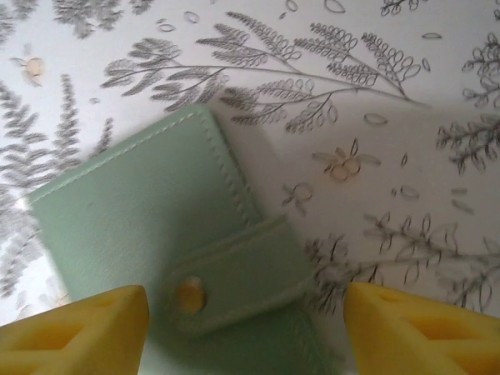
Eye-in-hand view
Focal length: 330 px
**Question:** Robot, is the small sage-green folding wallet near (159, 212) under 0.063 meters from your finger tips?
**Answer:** yes

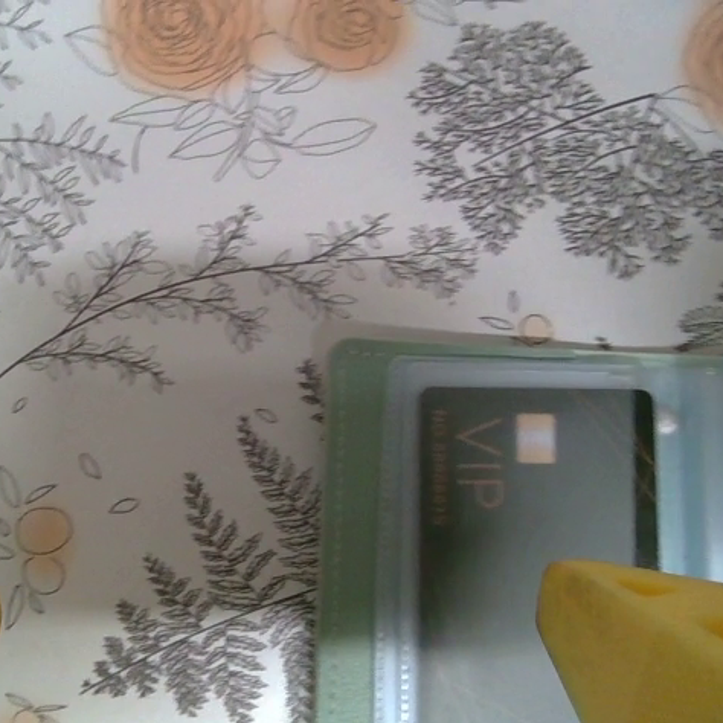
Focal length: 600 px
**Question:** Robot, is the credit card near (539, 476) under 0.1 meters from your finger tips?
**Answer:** yes

